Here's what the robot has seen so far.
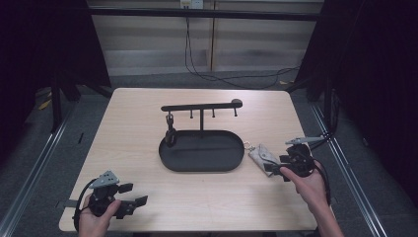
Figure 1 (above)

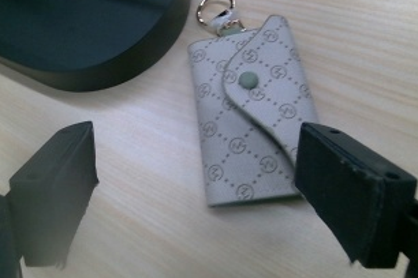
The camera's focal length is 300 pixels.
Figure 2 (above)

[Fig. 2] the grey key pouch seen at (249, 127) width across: 6 cm.
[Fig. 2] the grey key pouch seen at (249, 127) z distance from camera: 16 cm.
